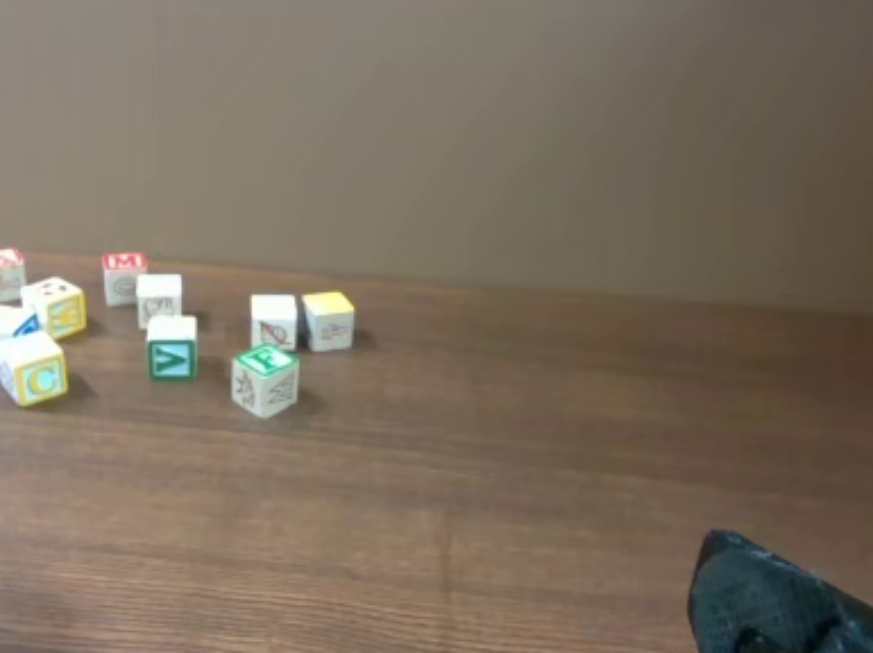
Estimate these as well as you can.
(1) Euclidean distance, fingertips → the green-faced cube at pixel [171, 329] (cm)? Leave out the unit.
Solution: 39.0
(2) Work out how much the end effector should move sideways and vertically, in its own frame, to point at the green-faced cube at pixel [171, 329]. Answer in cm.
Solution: 10.8 to the left; 14.4 down
